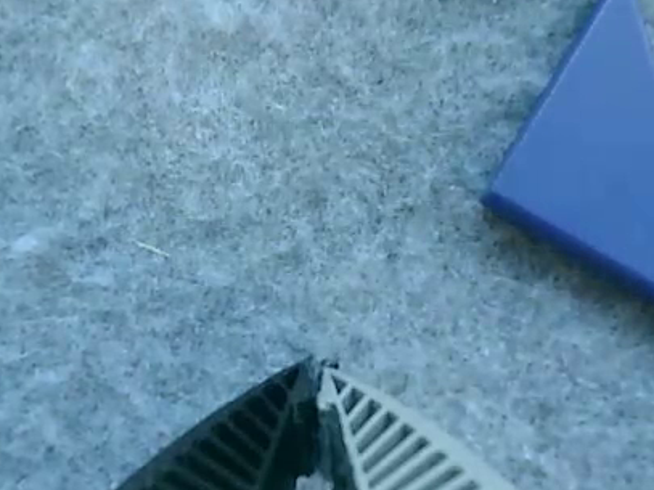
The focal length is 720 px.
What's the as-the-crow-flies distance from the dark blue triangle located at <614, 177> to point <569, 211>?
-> 0.009 metres
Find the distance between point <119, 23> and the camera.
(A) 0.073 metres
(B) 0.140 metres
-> B
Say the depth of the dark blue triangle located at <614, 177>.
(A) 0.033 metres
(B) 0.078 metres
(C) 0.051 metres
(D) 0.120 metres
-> D
